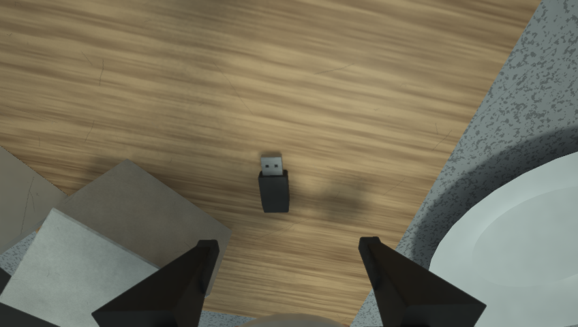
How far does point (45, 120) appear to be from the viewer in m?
0.130

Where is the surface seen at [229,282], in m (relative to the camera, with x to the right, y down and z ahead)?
(-0.051, 0.102, 0.192)

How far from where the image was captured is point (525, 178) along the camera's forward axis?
11.6cm

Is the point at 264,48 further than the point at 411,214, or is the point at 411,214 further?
the point at 411,214

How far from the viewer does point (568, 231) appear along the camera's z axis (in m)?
0.148

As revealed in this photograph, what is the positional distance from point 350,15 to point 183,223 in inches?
5.64

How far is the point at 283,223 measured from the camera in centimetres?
15.8

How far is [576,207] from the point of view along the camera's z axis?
139 millimetres

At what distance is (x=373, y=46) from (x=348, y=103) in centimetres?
2.8

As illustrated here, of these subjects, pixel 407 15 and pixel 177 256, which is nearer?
pixel 407 15

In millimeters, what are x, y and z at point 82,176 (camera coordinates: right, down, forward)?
(-135, 8, 146)

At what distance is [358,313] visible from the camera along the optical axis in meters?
0.207

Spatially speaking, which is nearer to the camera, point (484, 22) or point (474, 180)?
point (484, 22)

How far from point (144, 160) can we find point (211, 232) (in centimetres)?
6.2

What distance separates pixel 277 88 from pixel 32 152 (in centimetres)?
15.9

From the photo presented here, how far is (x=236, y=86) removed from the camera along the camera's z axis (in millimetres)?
116

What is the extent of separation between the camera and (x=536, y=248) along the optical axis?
0.513 ft
